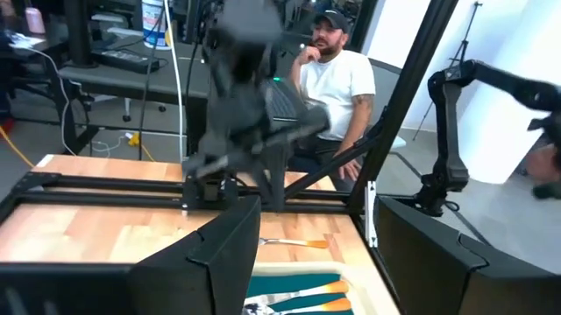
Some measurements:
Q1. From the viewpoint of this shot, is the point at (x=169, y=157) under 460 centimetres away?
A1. Yes

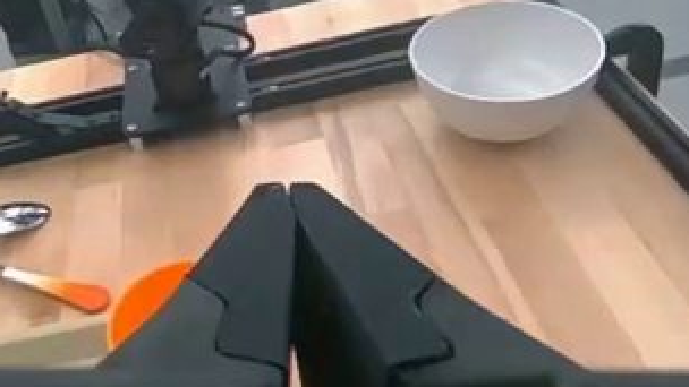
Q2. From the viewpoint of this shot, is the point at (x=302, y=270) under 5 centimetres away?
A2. No

